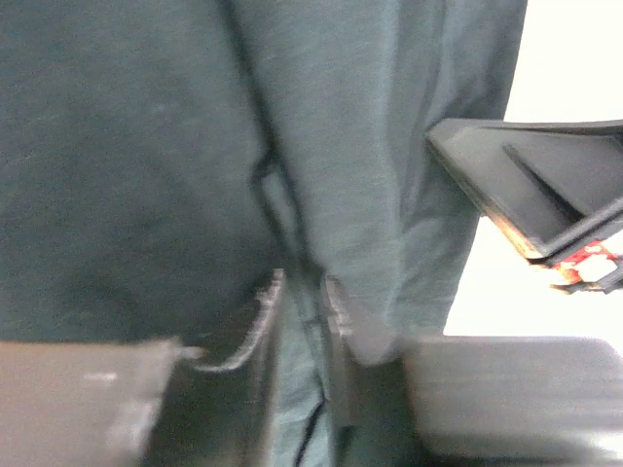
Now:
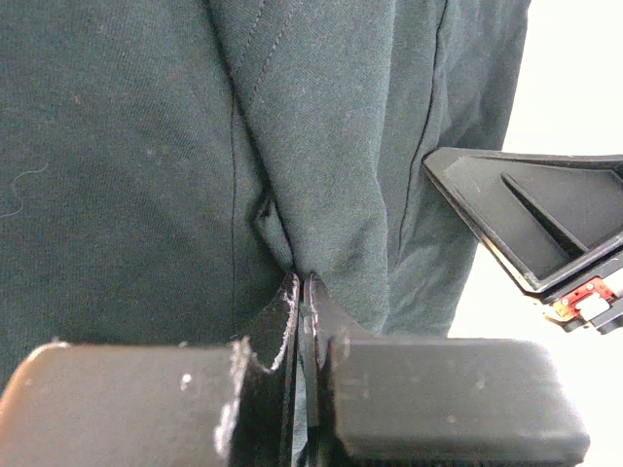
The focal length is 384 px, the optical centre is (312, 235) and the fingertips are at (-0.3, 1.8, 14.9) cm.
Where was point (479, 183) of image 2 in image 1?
[483, 153]
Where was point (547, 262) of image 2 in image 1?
[549, 227]
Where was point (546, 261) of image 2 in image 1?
[548, 226]
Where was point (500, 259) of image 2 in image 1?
[502, 227]
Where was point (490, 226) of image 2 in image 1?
[492, 194]
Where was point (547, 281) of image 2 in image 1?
[550, 246]
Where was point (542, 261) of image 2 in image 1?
[545, 226]
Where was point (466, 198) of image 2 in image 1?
[470, 168]
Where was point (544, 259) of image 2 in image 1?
[546, 224]
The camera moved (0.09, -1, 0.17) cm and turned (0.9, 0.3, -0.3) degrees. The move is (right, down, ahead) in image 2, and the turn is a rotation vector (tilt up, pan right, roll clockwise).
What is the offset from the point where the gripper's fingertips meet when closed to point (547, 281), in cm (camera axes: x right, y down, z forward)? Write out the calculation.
Match in image 1: (550, 246)
Lens distortion: small
Without the rotation = (550, 246) rotated by (-0.9, -0.3, 0.3) degrees = (547, 253)
Parallax in y = 253 - 281 = -28 px
Pixels from centre = 253 - 235 = 18 px
Depth = (focal length · move down - pixels from centre · move ahead) / parallax = (384 · (-1) - 18 · 0.17) / (-28) = (-384 - 3.06) / (-28) = -387.06 / (-28) = 13.8 cm
Right of the camera ≈ 8.6 cm
Down from the camera ≈ 1.7 cm
Offset = (right, down, depth) - fingertips = (8.6, 1.7, 13.8) - (-0.3, 1.8, 14.9) = (8.9, -0.1, -1.1) cm
Between the fingers? no
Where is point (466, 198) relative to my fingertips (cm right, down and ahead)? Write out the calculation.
Match in image 1: (470, 168)
Lens distortion: small
Without the rotation = (470, 168) rotated by (-0.9, -0.3, 0.3) degrees = (468, 175)
Parallax in y = 175 - 198 = -23 px
Pixels from centre = 175 - 235 = -60 px
Depth = (focal length · move down - pixels from centre · move ahead) / parallax = (384 · (-1) - (-60) · 0.17) / (-23) = (-384 - (-10.2)) / (-23) = -373.8 / (-23) = 16.3 cm
Right of the camera = (x - centre x) · depth / focal length = (466 - 312) · 16.3 / 384 = 6.5 cm
Down from the camera = (y - centre y) · depth / focal length = (198 - 235) · 16.3 / 384 = -1.6 cm
Offset = (right, down, depth) - fingertips = (6.5, -1.6, 16.3) - (-0.3, 1.8, 14.9) = (6.8, -3.4, 1.4) cm
Between the fingers? no
